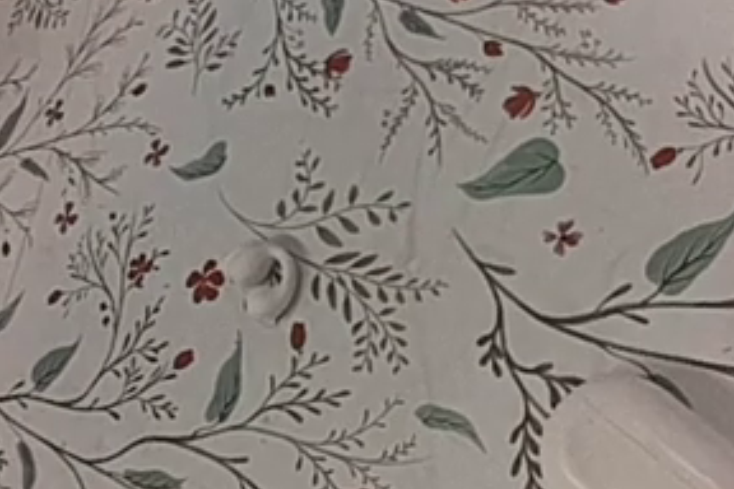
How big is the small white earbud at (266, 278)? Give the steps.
Physical size ≈ 2.6 cm
Opposite edges: (250, 242), (283, 314)
Size in pixels = √((283 − 250)² + (314 − 242)²) = 79 px
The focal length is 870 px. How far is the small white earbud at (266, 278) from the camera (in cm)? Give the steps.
Distance from the camera = focal length × physical size ÷ size in pixels = 870 × 2.6 ÷ 79 = 28.6 cm
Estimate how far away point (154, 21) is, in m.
0.380
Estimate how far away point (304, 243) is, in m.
0.291
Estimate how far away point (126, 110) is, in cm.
36.2
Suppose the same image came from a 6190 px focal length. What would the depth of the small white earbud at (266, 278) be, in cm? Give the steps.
Distance from the camera = focal length × physical size ÷ size in pixels = 6190 × 2.6 ÷ 79 = 203.7 cm
